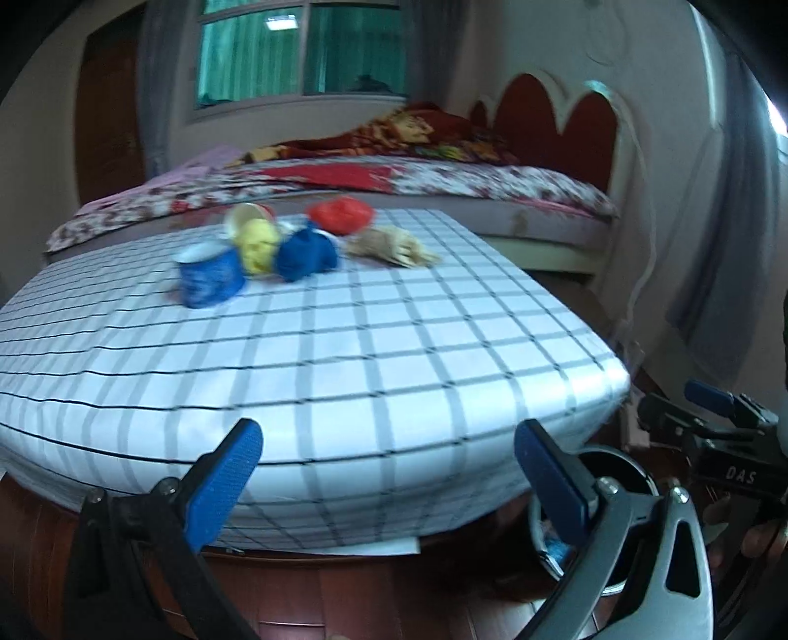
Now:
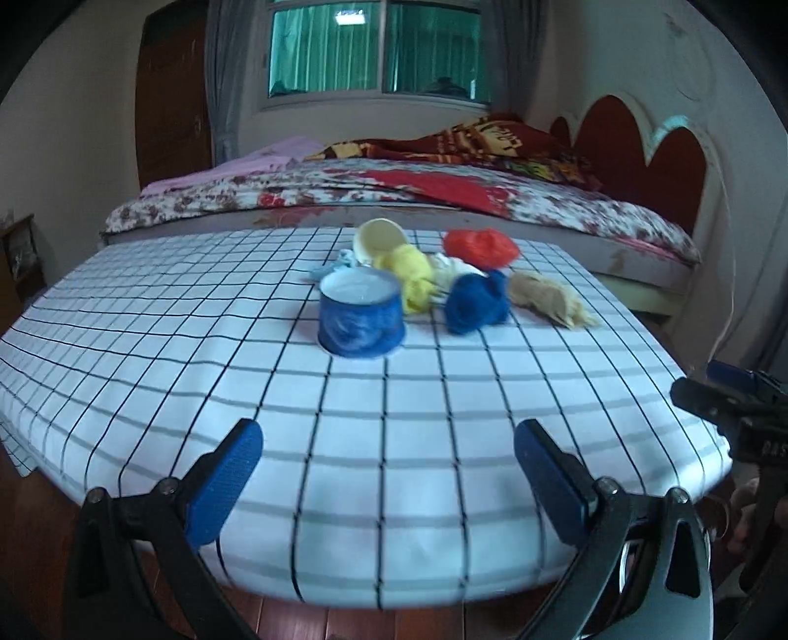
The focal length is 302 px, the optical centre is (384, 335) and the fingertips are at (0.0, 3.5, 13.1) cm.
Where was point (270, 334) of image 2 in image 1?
[153, 303]
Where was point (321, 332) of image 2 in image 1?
[181, 292]
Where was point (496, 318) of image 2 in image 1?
[320, 263]
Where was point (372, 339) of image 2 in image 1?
[211, 290]
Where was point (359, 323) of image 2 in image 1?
[197, 277]
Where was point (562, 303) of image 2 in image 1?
[388, 242]
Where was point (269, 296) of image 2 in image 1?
[161, 278]
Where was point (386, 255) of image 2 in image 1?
[240, 230]
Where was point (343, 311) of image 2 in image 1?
[186, 270]
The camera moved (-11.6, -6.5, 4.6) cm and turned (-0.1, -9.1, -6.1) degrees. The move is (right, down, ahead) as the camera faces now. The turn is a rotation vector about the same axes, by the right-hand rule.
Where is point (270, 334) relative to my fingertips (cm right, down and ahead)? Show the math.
Match in image 1: (153, 303)
Lens distortion: too large to triangulate
Depth by eye: about 27.3 cm
Right of the camera: about -10.9 cm
Down from the camera: about -0.1 cm
Offset = (right, down, depth) - fingertips = (-10.9, -0.1, 27.3) - (0.0, 3.5, 13.1) = (-10.9, -3.6, 14.2) cm
Between the fingers? no
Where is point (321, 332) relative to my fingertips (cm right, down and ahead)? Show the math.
Match in image 1: (181, 292)
Lens distortion: too large to triangulate
Depth by eye: about 25.7 cm
Right of the camera = (x - centre x) * depth / focal length = (321 - 384) * 25.7 / 302 = -5.4 cm
Down from the camera = (y - centre y) * depth / focal length = (332 - 335) * 25.7 / 302 = -0.3 cm
Offset = (right, down, depth) - fingertips = (-5.4, -0.3, 25.7) - (0.0, 3.5, 13.1) = (-5.4, -3.8, 12.6) cm
Between the fingers? no
